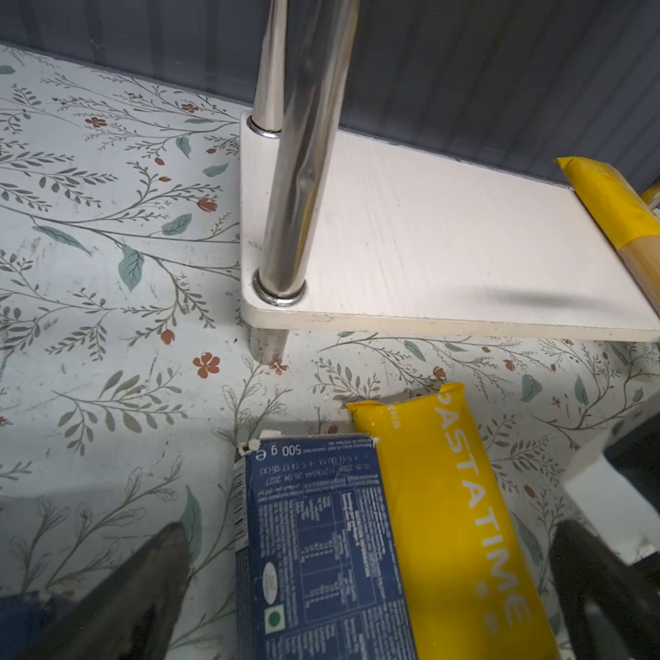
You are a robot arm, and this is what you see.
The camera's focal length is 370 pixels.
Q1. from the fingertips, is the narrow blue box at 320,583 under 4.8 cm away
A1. no

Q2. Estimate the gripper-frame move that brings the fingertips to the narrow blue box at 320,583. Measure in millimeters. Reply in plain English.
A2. In gripper coordinates, the offset from the fingertips to the narrow blue box at 320,583 is 22 mm to the left, 81 mm down and 37 mm forward.

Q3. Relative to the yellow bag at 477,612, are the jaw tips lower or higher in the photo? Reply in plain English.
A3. In the photo, the jaw tips appear higher than the yellow bag at 477,612.

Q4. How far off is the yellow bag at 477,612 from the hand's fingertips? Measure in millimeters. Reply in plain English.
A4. Distance from the claw tips to the yellow bag at 477,612 is estimated at 133 mm.

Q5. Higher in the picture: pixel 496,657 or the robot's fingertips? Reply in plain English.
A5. In the picture, the robot's fingertips appear higher than pixel 496,657.

